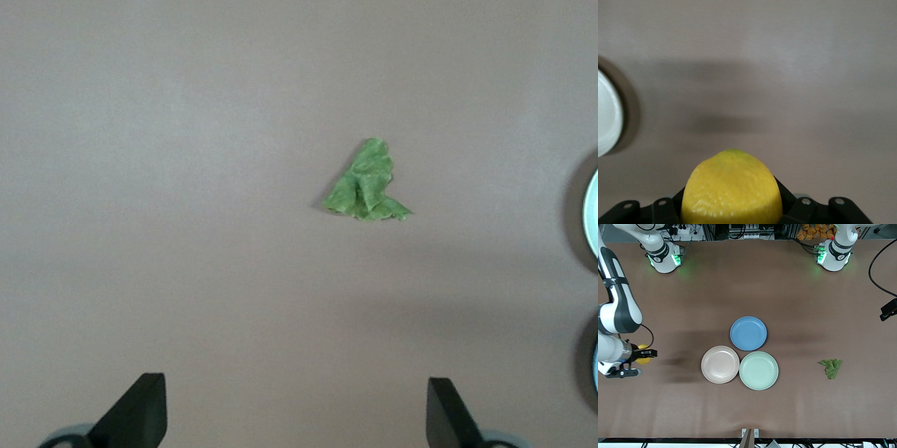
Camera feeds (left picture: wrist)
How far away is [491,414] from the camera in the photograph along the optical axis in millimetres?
591

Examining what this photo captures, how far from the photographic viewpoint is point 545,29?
0.55 metres

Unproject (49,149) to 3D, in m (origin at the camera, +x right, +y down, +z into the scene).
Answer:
(-0.320, -0.096, 0.590)

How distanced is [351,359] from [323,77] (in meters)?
0.37

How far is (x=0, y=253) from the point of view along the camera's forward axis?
0.60 meters

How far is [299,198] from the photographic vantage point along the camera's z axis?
58.0 cm

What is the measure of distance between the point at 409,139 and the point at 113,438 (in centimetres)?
51.7

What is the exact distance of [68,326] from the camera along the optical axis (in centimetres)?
60.7

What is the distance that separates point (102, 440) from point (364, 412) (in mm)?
540

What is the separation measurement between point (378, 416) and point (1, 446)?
517 mm

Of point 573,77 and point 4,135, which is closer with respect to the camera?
point 573,77

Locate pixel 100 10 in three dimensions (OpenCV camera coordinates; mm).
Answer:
(-249, -268, 574)

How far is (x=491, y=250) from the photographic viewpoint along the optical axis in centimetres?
57.4

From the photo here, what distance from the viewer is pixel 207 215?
1.927 feet

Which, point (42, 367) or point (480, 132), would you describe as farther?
point (42, 367)

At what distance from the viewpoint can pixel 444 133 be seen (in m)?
0.57

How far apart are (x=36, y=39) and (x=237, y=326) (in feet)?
1.46

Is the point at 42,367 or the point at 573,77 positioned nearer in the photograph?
the point at 573,77

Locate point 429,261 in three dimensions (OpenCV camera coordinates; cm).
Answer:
(17.3, 5.0, 57.9)

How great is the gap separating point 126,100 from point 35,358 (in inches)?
14.46

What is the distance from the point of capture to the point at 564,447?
1.936 feet
